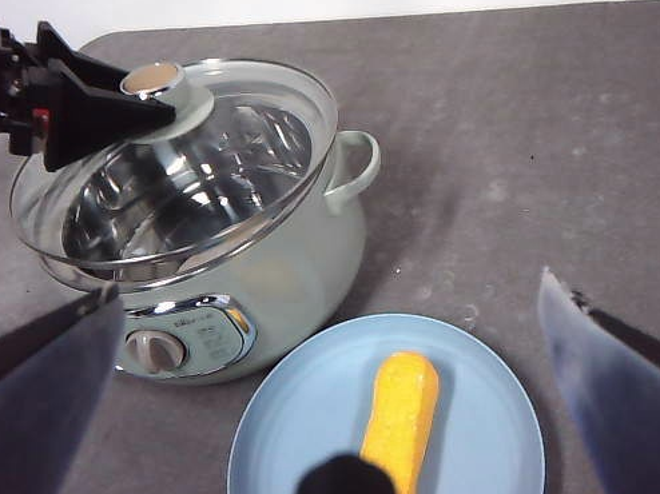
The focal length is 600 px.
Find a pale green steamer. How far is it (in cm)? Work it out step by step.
Location: (287, 267)
Edge pixels: (157, 132), (305, 336)
Span in pixels = √((305 - 157)² + (336 - 132)²) = 252 px
Physical span ≈ 18.9 cm
Distance from the camera = focal length · physical span / span in pixels = 600 · 18.9 / 252 = 45.0 cm
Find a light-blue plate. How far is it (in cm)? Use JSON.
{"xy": [486, 427], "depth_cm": 39.3}
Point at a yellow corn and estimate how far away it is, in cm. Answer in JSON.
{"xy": [400, 406], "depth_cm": 38.2}
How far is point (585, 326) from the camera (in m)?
0.112
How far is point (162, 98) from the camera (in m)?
0.446
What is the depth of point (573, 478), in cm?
36.3
